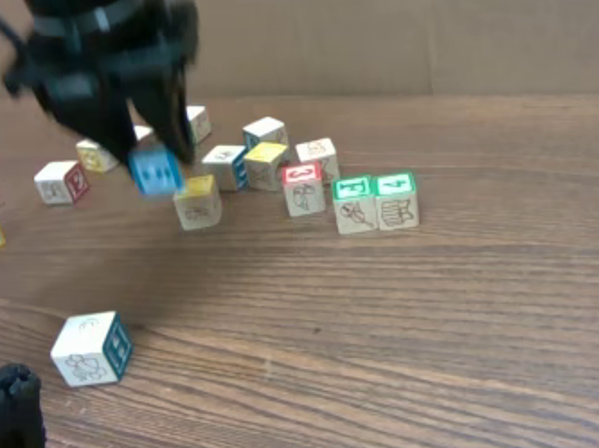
Listing the pale picture cube near (92, 348) and the green-faced cube near (396, 195) by position from left to right, someone accidentally reversed the order. Which ended up last, the pale picture cube near (92, 348) or the green-faced cube near (396, 195)? -> the pale picture cube
Drag the pale picture cube near (92, 348) horizontally toward the nearest side edge of the frame. Which of its sides is at the front, left or right? -> left
Suppose the photo is turned upside down. Does the pale picture cube near (92, 348) end up nearer the bottom than the white cube near (317, 152)? -> no
